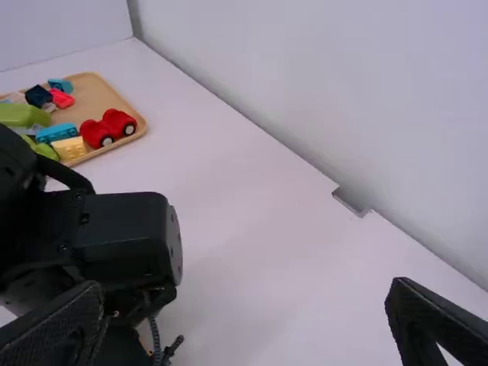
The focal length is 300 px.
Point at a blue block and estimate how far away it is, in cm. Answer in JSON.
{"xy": [62, 84], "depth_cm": 61.6}
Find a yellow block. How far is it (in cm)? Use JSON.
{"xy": [72, 148], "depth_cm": 49.5}
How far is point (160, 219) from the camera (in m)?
0.18
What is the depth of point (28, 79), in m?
0.67
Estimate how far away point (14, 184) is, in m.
0.15
